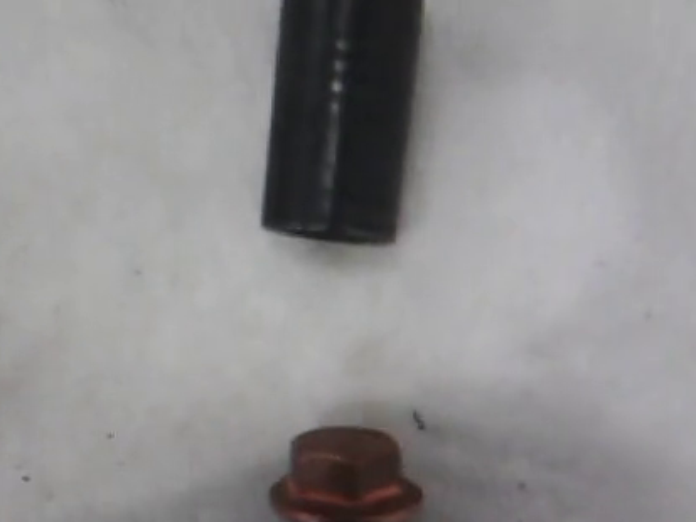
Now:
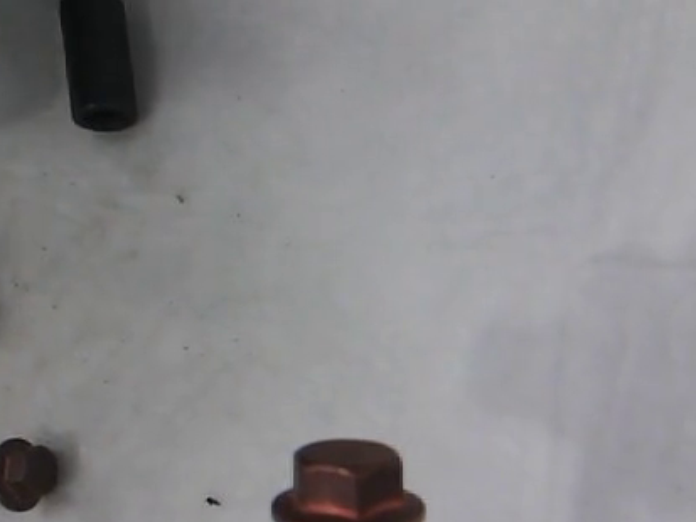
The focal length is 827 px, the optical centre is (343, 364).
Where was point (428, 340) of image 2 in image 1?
out of view
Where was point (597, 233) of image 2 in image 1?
out of view
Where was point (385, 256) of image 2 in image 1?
out of view
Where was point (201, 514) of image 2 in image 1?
out of view
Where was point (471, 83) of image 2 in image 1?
out of view
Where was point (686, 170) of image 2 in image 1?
out of view
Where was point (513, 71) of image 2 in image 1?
out of view
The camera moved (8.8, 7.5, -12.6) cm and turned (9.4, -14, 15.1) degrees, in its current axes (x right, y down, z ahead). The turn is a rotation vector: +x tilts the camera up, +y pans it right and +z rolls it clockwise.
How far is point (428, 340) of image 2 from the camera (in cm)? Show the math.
Same point in image 1: out of view, so can't triangulate
Depth by eye ≈ 21.7 cm
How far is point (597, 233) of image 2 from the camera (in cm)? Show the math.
Same point in image 1: out of view, so can't triangulate
Depth by eye ≈ 20.8 cm
